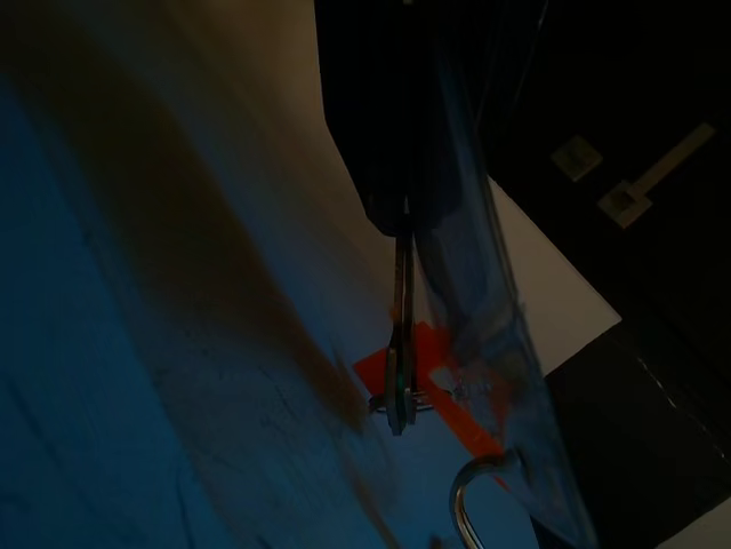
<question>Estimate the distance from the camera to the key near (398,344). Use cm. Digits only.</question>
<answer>10.5</answer>
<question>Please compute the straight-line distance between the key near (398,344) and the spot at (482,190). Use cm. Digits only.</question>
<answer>5.0</answer>
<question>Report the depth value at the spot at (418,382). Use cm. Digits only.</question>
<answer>10.4</answer>
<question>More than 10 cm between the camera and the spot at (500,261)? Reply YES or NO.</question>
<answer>NO</answer>
